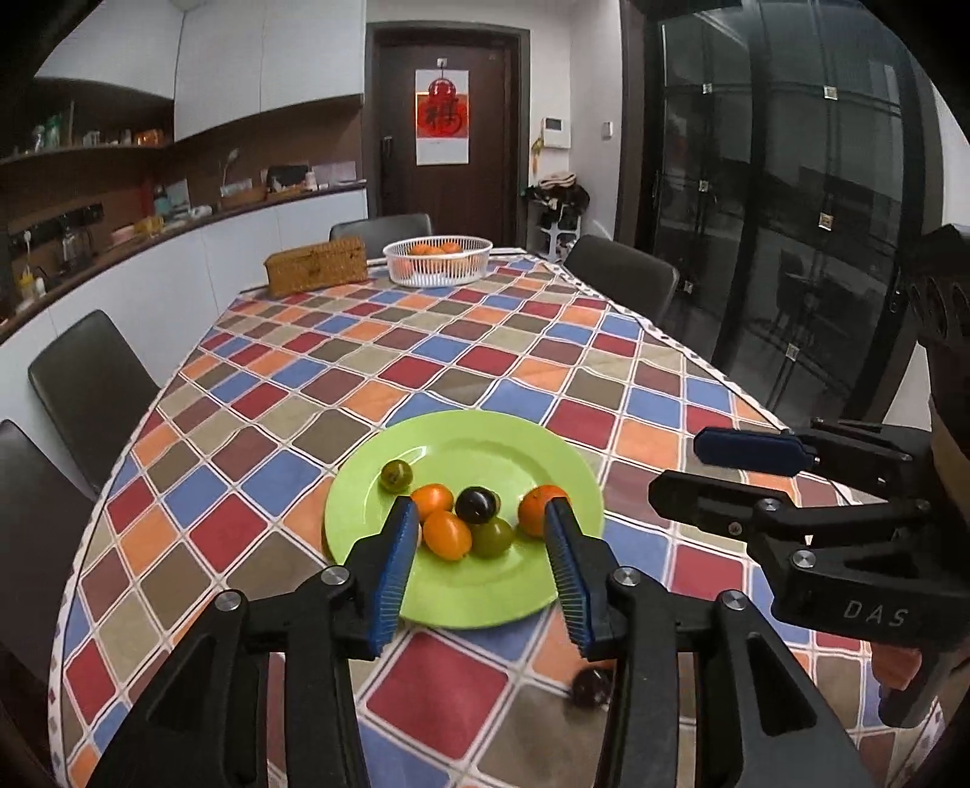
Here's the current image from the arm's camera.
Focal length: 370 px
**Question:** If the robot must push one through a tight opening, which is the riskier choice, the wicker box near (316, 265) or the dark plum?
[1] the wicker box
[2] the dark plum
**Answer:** 1

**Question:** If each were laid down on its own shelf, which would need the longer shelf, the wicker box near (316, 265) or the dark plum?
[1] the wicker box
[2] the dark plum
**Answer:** 1

